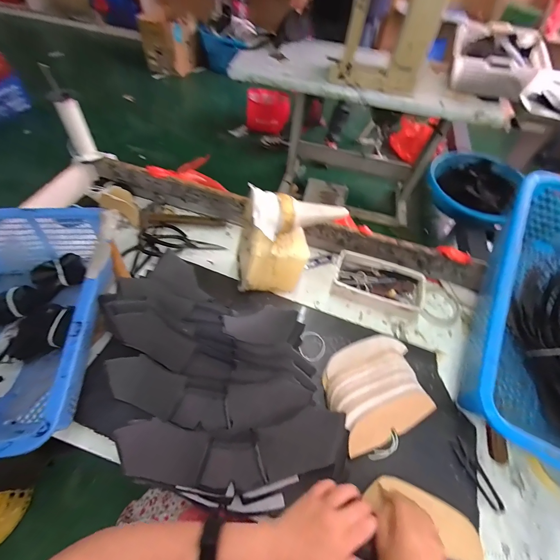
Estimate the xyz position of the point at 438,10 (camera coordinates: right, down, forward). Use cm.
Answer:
(58.0, -98.8, 107.1)

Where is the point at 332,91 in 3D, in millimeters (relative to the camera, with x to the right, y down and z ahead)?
(227, -813, 1258)

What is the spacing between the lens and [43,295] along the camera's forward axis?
20.74 inches

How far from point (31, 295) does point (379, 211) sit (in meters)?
1.96

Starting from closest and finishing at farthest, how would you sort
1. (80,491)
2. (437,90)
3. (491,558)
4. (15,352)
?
(491,558) → (15,352) → (80,491) → (437,90)

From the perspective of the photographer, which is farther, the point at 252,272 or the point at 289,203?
the point at 252,272

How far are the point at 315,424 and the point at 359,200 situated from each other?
176.7 cm

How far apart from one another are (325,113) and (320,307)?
238.3 cm

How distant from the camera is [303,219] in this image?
52.9 centimetres

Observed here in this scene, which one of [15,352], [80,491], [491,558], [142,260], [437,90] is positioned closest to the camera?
[491,558]

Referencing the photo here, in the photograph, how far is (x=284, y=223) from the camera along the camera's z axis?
1.642 ft

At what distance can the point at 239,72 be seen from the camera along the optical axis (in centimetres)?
127.8

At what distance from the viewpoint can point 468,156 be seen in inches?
68.25

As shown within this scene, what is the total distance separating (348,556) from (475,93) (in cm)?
168.9

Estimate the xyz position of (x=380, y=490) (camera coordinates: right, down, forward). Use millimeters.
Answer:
(145, 303, 421)

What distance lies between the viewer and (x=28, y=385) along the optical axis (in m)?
0.47

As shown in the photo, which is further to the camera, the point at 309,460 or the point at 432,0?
the point at 432,0

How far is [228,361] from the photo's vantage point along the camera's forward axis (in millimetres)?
474

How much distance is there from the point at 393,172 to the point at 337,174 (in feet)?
1.16

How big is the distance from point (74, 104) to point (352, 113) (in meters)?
1.88

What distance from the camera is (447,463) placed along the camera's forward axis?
18.28 inches

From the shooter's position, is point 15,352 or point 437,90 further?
point 437,90

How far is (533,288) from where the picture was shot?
0.52m
